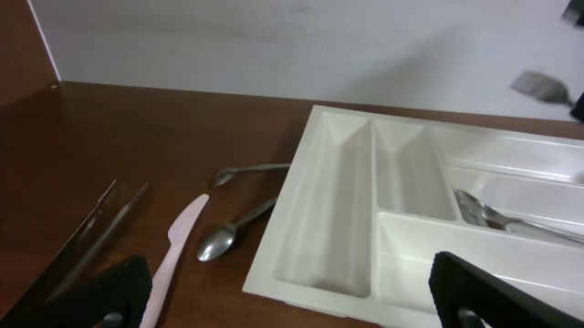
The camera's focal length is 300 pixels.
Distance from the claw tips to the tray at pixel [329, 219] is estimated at 24.7 cm.
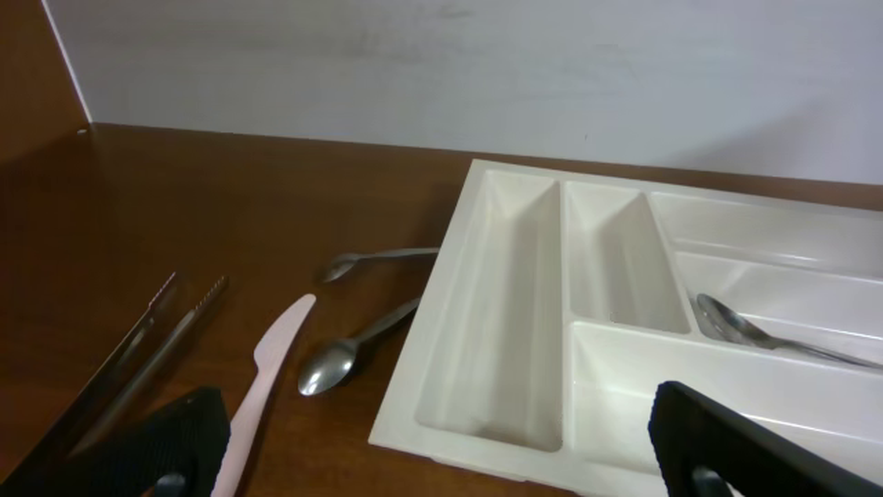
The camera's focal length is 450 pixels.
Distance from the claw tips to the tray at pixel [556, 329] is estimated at 22.0 cm.
